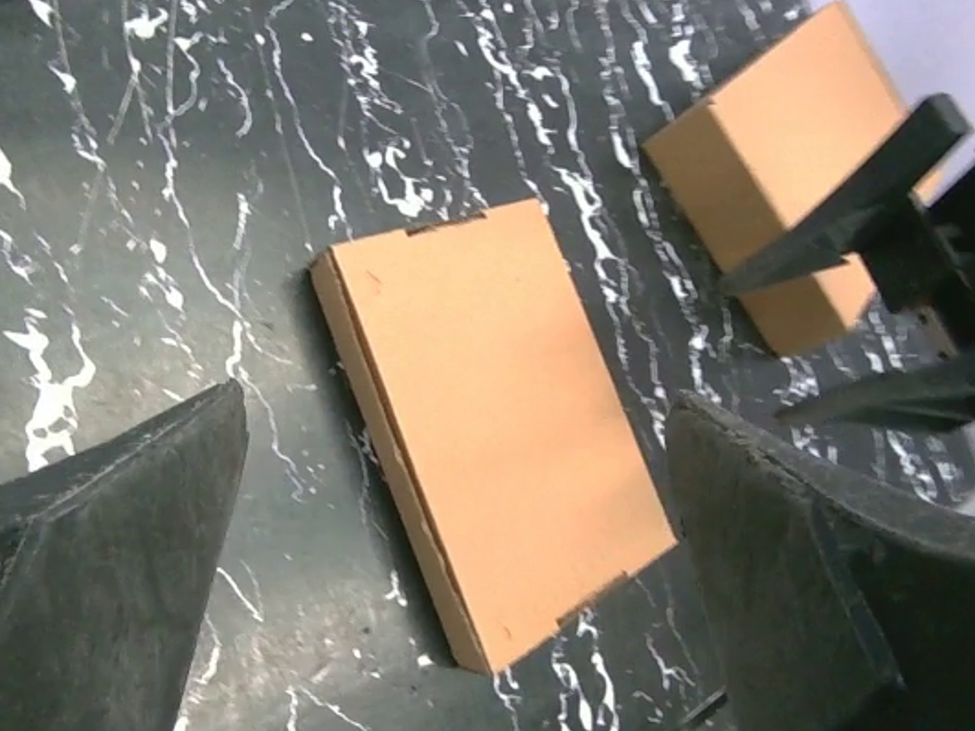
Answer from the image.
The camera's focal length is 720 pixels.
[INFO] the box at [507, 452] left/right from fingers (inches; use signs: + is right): 0.9
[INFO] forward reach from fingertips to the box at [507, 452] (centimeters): 8.8
